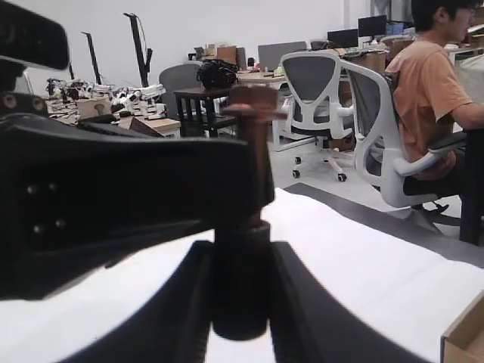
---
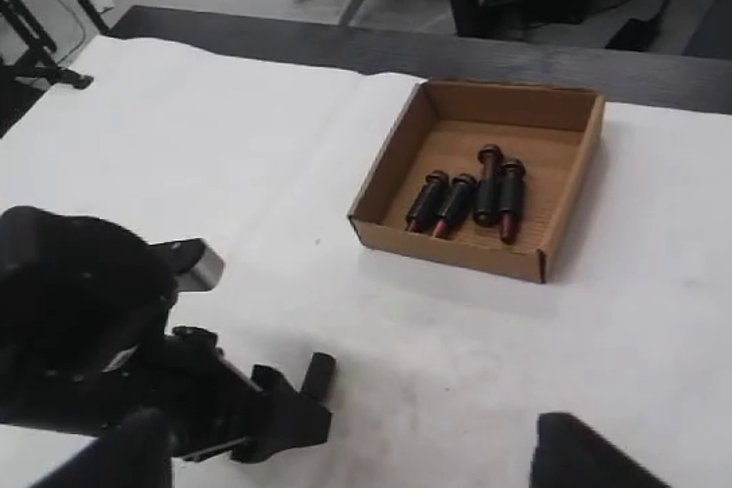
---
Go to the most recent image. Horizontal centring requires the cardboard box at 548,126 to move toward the left.
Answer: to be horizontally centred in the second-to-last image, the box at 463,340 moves left.
